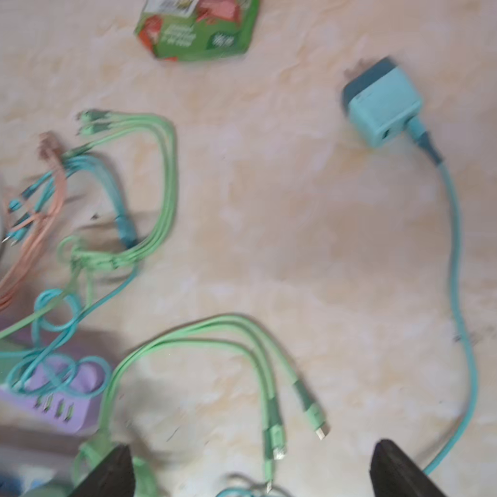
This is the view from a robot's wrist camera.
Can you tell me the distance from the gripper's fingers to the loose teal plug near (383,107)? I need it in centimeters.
23.2
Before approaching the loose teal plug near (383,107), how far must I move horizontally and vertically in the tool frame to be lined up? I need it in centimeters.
right 9.7 and up 8.3
